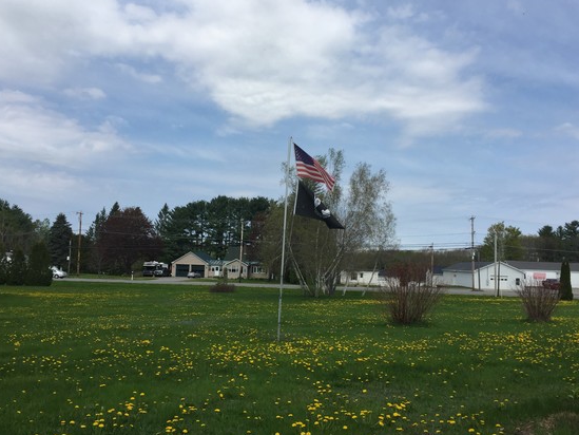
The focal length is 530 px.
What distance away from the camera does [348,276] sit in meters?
41.4

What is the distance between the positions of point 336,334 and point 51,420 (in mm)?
8956

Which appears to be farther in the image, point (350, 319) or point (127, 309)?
point (127, 309)

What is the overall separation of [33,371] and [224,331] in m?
6.20

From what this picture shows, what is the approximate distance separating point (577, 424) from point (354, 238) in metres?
33.0

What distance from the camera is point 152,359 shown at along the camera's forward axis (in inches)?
399

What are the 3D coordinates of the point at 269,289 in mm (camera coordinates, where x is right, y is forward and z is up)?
(-1821, 48380, -6621)

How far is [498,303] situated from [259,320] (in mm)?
23602

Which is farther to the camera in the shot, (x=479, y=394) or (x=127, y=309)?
(x=127, y=309)

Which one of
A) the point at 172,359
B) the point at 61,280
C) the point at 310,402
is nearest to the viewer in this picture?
the point at 310,402

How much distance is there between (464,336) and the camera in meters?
13.8

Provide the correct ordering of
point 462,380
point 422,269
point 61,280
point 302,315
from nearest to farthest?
1. point 462,380
2. point 422,269
3. point 302,315
4. point 61,280

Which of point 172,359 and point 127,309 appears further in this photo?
point 127,309

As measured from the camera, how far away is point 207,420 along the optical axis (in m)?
6.13

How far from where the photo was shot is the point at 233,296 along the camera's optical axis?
37.7m

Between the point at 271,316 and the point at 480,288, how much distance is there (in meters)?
61.6

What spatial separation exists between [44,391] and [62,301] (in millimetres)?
22126

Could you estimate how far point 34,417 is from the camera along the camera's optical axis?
6283 millimetres

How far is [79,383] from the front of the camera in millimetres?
8104

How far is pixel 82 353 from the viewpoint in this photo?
1077 cm

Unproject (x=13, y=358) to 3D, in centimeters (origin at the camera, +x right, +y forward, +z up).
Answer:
(-535, 1034, -273)

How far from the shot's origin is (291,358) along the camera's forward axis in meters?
10.1

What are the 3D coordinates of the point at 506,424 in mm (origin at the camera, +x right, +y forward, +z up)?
(2429, 5879, -2318)
